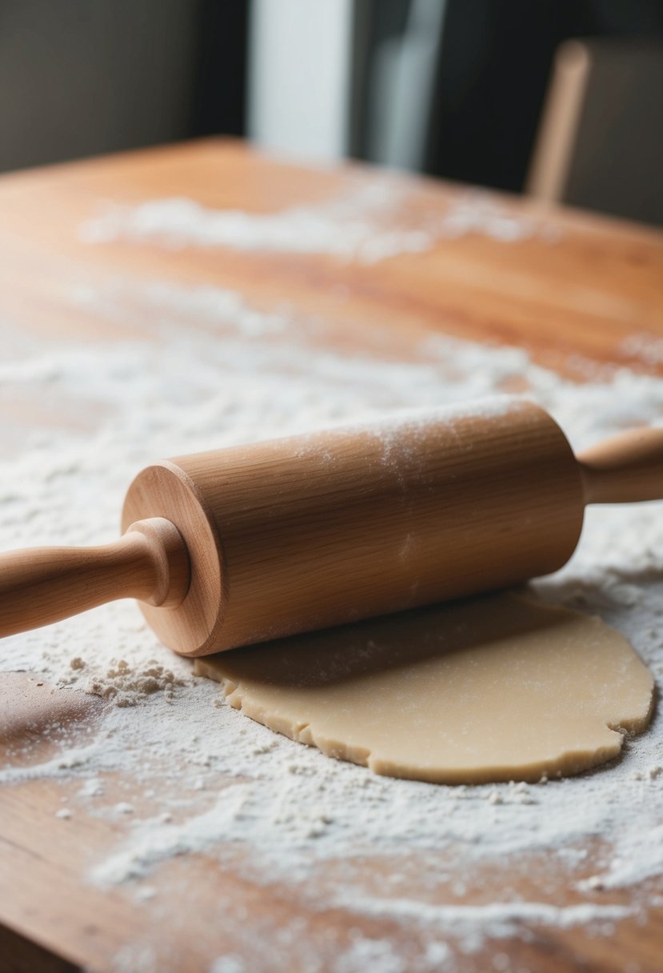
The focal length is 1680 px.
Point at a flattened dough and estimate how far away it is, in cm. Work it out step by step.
Pixel: (448, 692)
Edges: (195, 669), (650, 692)
Size in the image = sqrt((650 - 195)**2 + (692 - 669)**2) = 456 px
Actual size ~ 19.1 cm
Distance from the camera = focal length * actual size / size in the image = 1680 * 19.1 / 456 = 70.4 cm
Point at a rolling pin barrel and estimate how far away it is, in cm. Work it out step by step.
Pixel: (360, 519)
Edges: (142, 605), (581, 477)
Size in the image = sqrt((581 - 142)**2 + (605 - 477)**2) = 457 px
Actual size ~ 19.8 cm
Distance from the camera = focal length * actual size / size in the image = 1680 * 19.8 / 457 = 72.8 cm
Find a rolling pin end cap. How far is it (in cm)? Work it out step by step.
Pixel: (165, 561)
Edges: (154, 517), (175, 607)
Size in the image = sqrt((175 - 154)**2 + (607 - 517)**2) = 92 px
Actual size ~ 3.9 cm
Distance from the camera = focal length * actual size / size in the image = 1680 * 3.9 / 92 = 71.2 cm
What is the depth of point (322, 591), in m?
0.71
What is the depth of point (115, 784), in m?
0.65
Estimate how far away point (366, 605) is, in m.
0.73
